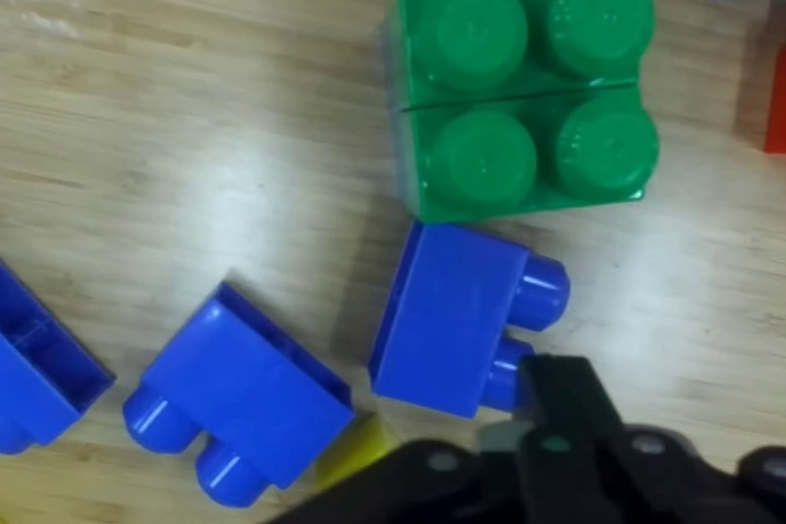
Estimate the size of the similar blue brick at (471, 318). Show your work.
Real span ≈ 6.0 cm
Opposite edges: (443, 410), (496, 239)
Apparent span = √((496 - 443)² + (410 - 239)²) = 179 px
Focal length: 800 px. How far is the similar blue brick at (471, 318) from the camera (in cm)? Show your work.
Depth = focal length · real span / apparent span = 800 · 6.0 / 179 = 26.8 cm
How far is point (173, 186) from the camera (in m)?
0.282
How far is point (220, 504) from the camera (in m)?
0.310
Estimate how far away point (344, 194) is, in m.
0.289
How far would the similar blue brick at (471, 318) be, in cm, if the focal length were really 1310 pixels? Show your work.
Depth = focal length · real span / apparent span = 1310 · 6.0 / 179 = 43.9 cm
